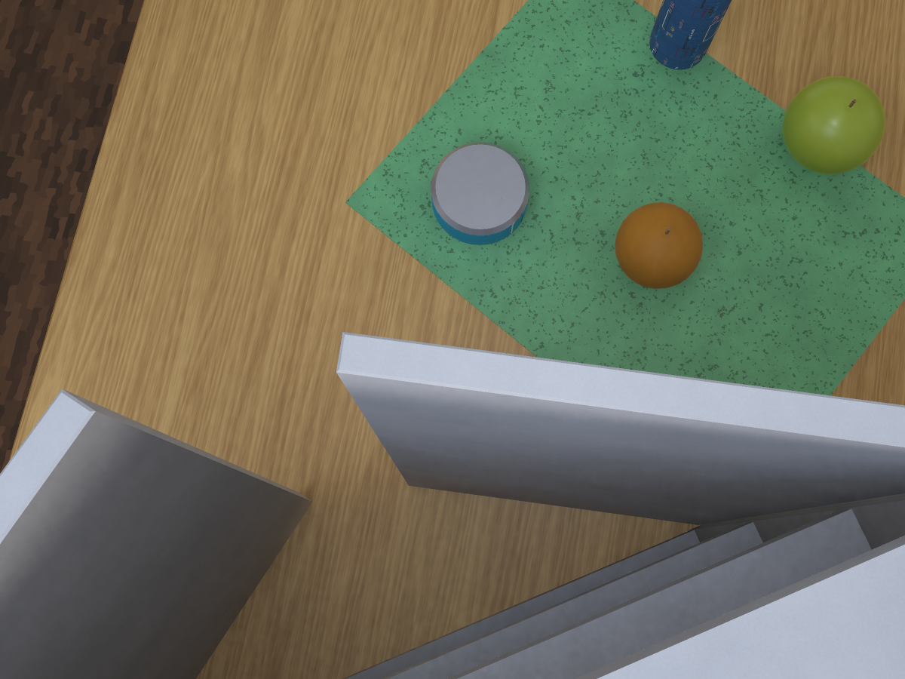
- closer one (the can at column 480, row 193, the surface at column 89, row 408): surface at column 89, row 408
- depth to the surface at column 590, row 382 (cm): 33.5
- the surface at column 584, row 587 depth estimate (cm): 80.5
- the surface at column 429, row 652 camera distance (cm): 79.5
